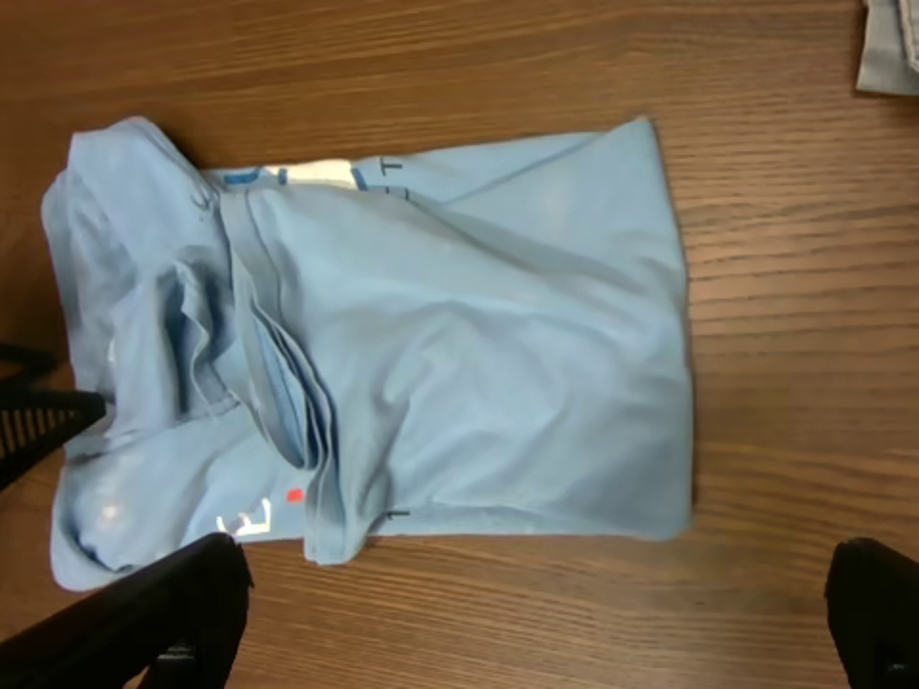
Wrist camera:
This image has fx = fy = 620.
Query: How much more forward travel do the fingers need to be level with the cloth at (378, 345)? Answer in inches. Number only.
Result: 10
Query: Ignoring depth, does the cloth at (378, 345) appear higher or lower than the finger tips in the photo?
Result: higher
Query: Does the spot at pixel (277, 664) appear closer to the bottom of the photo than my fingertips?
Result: yes
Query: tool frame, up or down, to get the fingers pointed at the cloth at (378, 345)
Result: down
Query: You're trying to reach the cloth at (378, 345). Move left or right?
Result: left
